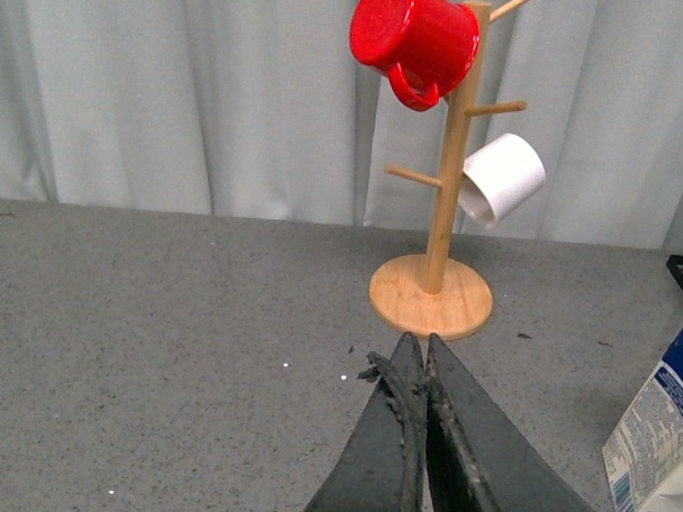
<question>Say the depth of pixel [34, 294]. Report lengths in m.</question>
<answer>Approximately 0.538 m.</answer>
<question>Camera-to-pixel [68, 210] range, in m?</question>
<answer>Approximately 0.674 m.</answer>
<question>Pixel [613, 90] is how far from pixel [68, 210], in m?</question>
<answer>Approximately 0.665 m.</answer>
<question>Camera-to-pixel [221, 294] range, in m?</question>
<answer>Approximately 0.549 m.</answer>
<question>Of pixel [526, 132] and pixel [473, 504], which sits deeper in the scene?</question>
<answer>Pixel [526, 132].</answer>
<question>Does pixel [613, 90] fall at a range of less than 0.22 m from the camera? (Y/N)</question>
<answer>N.</answer>
